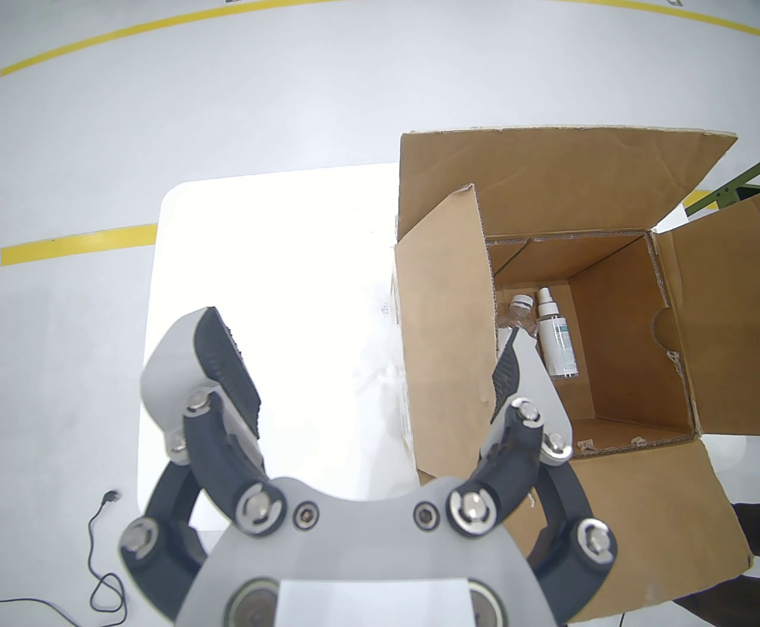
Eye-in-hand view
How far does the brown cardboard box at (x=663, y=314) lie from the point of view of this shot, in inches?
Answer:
11.9 in
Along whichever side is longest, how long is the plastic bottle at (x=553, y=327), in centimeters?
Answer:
13.7 cm
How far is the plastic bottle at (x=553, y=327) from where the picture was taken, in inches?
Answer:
16.4 in
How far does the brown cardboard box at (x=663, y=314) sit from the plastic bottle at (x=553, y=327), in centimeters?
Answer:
13.1 cm
